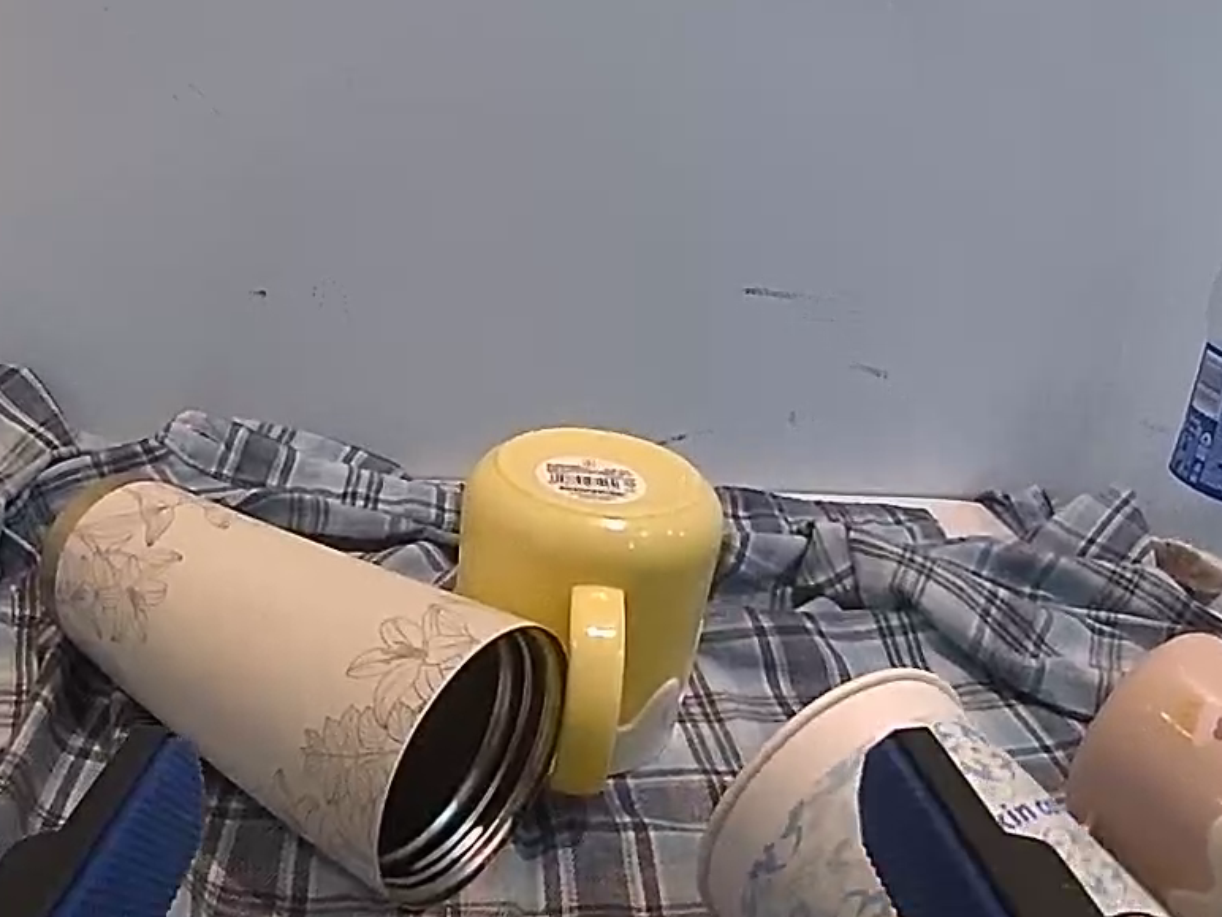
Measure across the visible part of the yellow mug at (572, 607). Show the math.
Real span ≈ 7.8 cm
Endpoints: (456, 580), (697, 638)
Span in pixels = √((697 − 456)² + (638 − 580)²) = 248 px
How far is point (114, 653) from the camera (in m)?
0.27
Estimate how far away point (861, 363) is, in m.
0.51
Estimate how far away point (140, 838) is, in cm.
9.6
